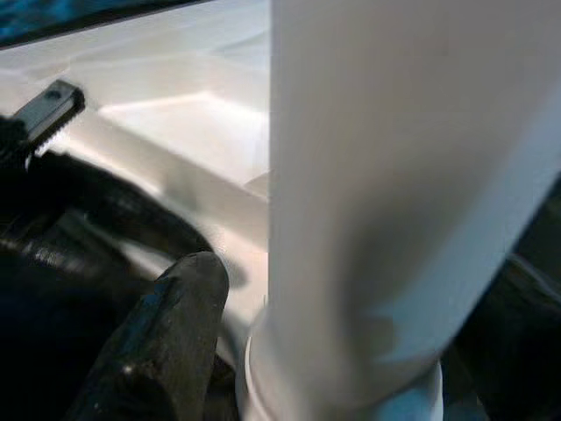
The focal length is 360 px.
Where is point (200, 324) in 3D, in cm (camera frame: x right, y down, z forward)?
(-1.7, 2.4, 7.1)

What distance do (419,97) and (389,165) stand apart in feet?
0.035

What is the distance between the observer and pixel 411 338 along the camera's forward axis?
6.1 centimetres

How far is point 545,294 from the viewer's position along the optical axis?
0.202ft

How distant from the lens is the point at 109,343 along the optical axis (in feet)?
0.202

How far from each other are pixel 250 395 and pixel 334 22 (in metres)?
0.080

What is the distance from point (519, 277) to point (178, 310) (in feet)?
0.212

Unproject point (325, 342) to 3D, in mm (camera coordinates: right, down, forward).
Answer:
(8, 24, 63)

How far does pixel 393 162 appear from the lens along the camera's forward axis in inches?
2.13

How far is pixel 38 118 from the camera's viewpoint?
0.146 metres

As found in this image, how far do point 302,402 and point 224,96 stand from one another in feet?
0.983

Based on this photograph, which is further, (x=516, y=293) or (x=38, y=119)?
(x=38, y=119)

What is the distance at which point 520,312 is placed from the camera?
61 millimetres

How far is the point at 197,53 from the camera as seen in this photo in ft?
1.128

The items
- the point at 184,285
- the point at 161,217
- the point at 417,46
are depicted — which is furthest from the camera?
the point at 161,217

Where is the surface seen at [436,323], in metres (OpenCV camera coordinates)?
(0.027, 0.021, 0.062)

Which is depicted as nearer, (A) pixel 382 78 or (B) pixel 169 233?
(A) pixel 382 78

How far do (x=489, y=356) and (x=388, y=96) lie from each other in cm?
4.9

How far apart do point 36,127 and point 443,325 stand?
0.156 metres

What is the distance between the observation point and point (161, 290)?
0.232 ft

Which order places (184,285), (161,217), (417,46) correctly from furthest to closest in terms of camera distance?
(161,217) → (184,285) → (417,46)

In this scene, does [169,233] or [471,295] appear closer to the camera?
[471,295]

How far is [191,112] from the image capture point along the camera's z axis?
1.015 feet
